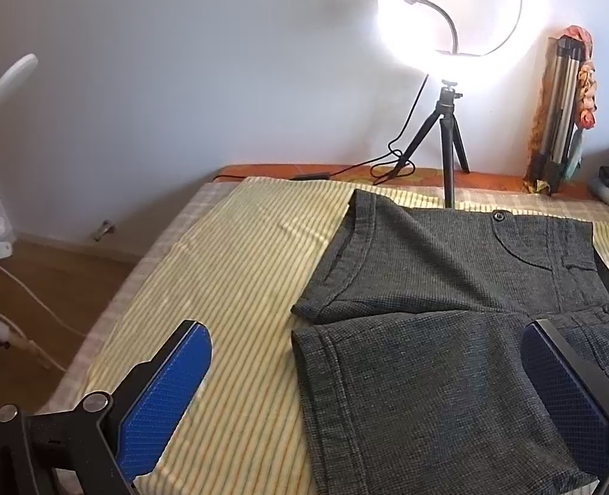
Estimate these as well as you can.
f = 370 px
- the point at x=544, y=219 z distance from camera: 18.0in
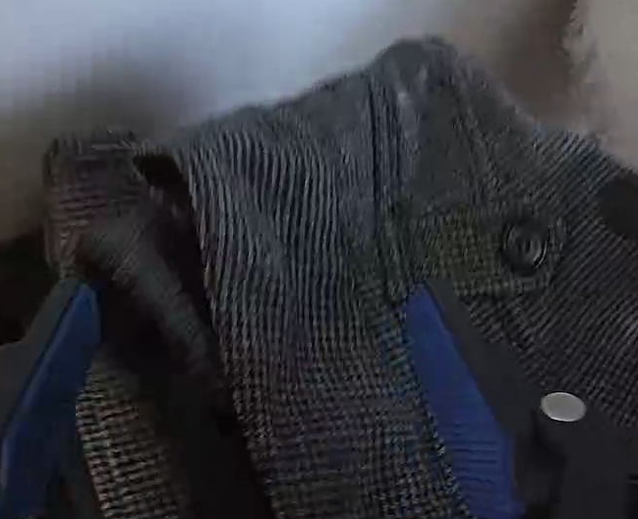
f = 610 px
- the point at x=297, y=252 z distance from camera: 6.2in
